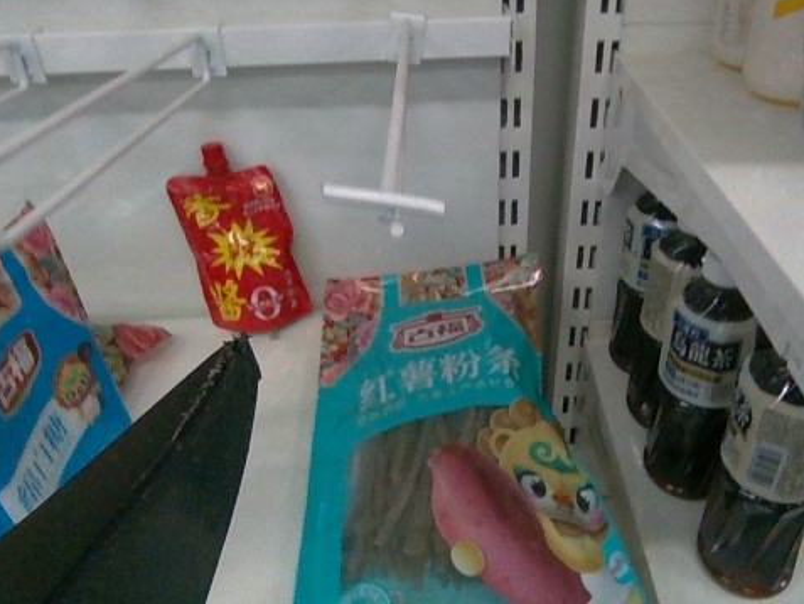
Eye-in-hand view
gripper has to go right for the snack bag located at (x=452, y=495)? Yes or no?
no
If we only count the gripper's forward direction, how far is the snack bag located at (x=452, y=495) from the fingertips? Reply in plain English.
Approx. 7.6 in.
you need to point at the snack bag located at (x=452, y=495) - up or down in your camera picture? Reply in plain English.
The gripper should go down.
